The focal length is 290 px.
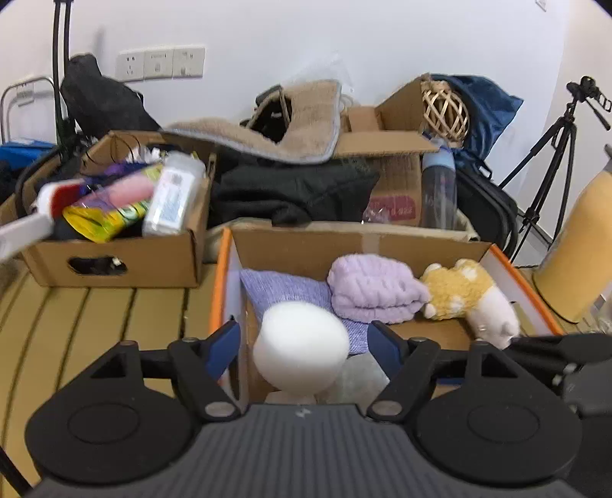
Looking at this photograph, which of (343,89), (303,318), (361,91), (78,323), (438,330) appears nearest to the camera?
(303,318)

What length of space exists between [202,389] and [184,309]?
0.675ft

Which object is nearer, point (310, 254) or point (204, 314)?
point (204, 314)

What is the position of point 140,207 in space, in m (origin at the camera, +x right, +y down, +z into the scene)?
(-0.170, -0.051, 0.258)

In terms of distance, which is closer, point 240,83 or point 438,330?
point 438,330

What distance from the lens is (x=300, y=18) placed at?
0.545 m

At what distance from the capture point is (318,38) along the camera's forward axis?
1.932 feet

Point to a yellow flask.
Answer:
[577,252]

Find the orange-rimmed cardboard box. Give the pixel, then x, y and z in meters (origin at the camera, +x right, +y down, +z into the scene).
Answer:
[220, 275], at (-0.059, 0.014, 0.196)

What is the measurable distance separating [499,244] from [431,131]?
0.418m

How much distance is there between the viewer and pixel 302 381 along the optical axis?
15.7 cm

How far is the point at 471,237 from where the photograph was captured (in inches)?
16.39

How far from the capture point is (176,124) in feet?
1.277

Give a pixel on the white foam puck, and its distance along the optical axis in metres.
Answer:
(302, 345), 0.159 metres

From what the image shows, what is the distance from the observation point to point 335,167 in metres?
0.340

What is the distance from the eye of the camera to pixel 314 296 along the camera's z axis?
240mm

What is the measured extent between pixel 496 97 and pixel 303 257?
0.768 m

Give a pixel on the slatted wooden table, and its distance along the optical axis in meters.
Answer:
[115, 313], 0.227 meters

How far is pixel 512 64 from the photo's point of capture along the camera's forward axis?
65.1cm

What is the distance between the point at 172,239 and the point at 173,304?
0.216 ft

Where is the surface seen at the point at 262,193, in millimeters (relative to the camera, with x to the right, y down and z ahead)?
(-50, -75, 333)
